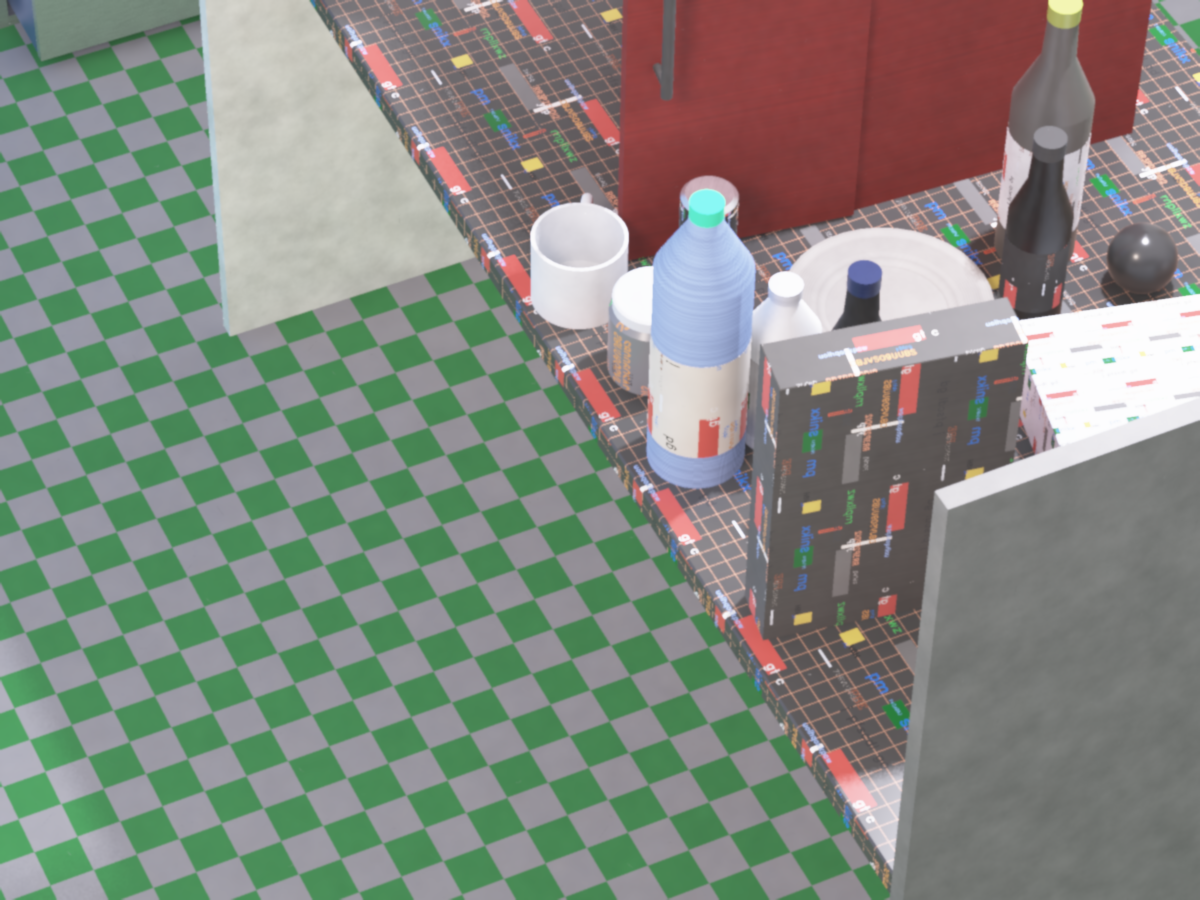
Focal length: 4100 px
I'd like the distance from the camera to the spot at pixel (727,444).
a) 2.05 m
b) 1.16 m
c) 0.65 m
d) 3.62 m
d)
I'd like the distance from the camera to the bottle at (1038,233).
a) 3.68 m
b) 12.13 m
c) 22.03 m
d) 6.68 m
a)
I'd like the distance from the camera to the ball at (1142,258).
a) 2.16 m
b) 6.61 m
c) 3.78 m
c)
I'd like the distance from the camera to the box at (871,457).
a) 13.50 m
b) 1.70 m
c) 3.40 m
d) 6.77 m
c)
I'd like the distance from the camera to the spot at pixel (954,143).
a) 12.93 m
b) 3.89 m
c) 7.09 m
b)
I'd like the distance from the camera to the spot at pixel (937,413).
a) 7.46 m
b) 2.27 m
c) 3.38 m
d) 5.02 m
c)
